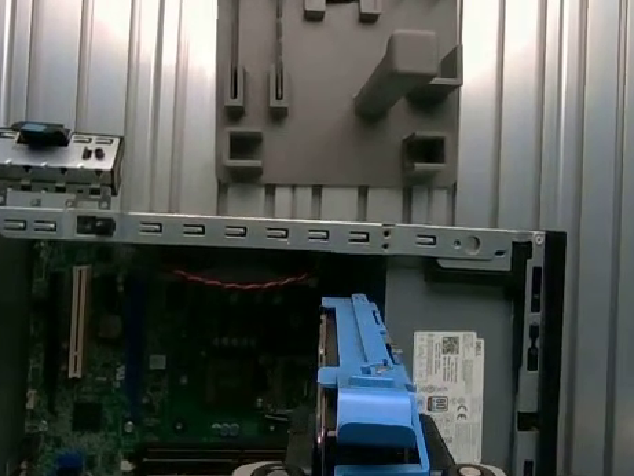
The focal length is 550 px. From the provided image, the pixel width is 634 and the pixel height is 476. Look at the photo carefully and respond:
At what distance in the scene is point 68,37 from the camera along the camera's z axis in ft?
1.480

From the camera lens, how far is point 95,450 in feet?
1.428

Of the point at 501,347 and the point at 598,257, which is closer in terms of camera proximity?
the point at 501,347

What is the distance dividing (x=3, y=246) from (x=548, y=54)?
47.9cm

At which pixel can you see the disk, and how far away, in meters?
(366, 390), 0.125 meters

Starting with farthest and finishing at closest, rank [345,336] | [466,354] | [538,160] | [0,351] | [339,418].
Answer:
[538,160]
[0,351]
[466,354]
[345,336]
[339,418]

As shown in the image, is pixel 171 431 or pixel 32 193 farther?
pixel 171 431

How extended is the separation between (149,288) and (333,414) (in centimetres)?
34.1

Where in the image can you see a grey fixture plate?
(332, 52)

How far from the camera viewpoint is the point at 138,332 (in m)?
0.436

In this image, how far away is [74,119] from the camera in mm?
452

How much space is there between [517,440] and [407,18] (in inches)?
13.59

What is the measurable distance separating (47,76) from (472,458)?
43.0 centimetres

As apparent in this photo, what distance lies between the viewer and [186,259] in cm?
30.3

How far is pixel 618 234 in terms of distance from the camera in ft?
1.619

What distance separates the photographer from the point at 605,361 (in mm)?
493

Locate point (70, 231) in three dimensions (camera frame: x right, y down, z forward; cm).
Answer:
(-12.7, -0.3, 28.3)

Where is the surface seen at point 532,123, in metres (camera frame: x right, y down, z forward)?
(0.197, -0.105, 0.487)

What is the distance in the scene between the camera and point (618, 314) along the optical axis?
49.4cm
